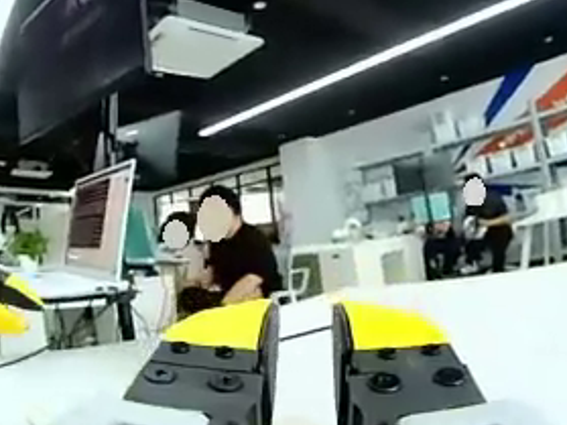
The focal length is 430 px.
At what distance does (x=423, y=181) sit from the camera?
3960mm

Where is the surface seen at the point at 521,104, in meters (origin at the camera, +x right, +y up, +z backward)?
(2.813, 1.151, -4.391)

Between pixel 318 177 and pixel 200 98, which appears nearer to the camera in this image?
pixel 200 98

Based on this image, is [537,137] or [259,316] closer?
[259,316]

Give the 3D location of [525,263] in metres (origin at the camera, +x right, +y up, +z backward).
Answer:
(1.683, -0.446, -2.699)

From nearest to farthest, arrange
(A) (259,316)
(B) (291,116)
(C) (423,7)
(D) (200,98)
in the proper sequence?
(A) (259,316)
(C) (423,7)
(D) (200,98)
(B) (291,116)

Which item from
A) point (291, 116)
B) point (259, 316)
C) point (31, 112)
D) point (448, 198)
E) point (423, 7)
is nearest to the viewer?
point (259, 316)

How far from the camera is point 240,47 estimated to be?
3385 millimetres

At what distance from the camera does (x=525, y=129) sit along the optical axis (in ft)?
14.243

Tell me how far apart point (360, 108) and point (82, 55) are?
16.116ft

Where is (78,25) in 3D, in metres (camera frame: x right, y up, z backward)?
(-0.476, 0.396, -0.824)

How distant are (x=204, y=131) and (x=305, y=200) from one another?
157.8cm

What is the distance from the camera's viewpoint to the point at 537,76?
4.251 meters

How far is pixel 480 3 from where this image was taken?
3.287m

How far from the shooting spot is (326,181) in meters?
5.640

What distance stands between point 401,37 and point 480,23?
0.848 m

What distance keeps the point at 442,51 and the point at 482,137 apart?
1229 millimetres

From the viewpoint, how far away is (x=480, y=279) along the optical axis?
38.97 inches

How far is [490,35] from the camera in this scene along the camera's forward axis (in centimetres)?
386.8

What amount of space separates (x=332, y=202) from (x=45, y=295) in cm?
509.1

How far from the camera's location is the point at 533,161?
4.219m

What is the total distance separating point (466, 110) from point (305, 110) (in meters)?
2.058
